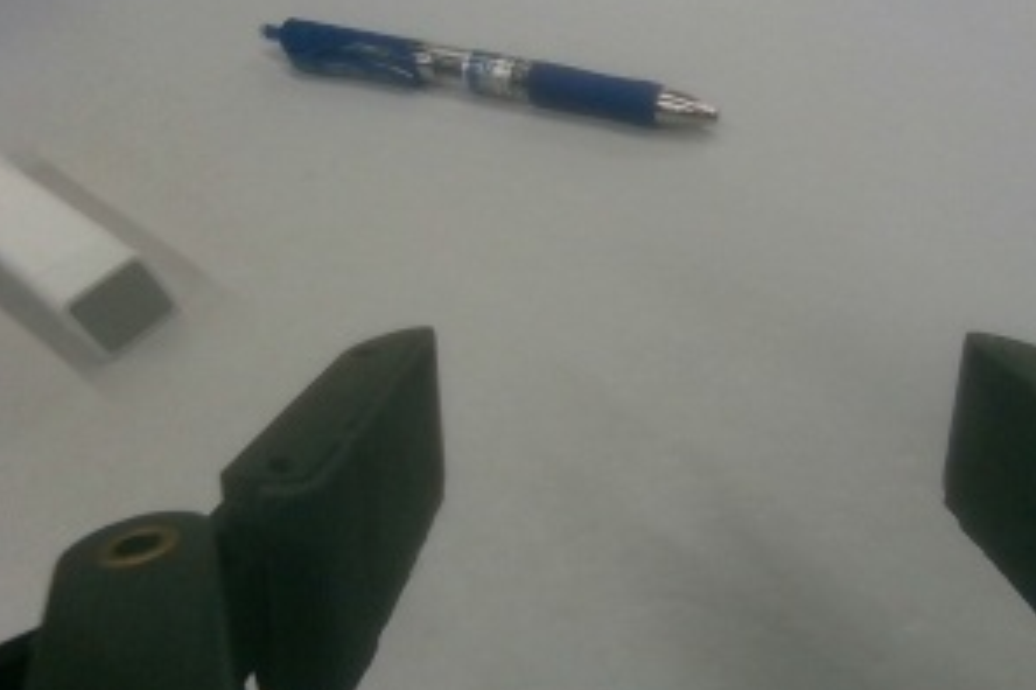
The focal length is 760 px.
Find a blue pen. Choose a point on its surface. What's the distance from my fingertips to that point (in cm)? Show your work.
Where the fingertips would meet: at (685, 366), depth ≈ 11.2 cm
Blue pen: at (323, 50), depth ≈ 23.1 cm
Forward = object depth − fingertip depth = 23.1 − 11.2 = 11.9 cm
Right of the fingertips ≈ -10.1 cm
Down from the fingertips ≈ -8.9 cm
Straight-line distance = √(forward² + right² + down²) = √(11.9² + (-10.1)² + (-8.9)²) = 18.0 cm
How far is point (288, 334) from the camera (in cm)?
17.5
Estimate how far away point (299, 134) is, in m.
0.217
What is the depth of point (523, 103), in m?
0.221
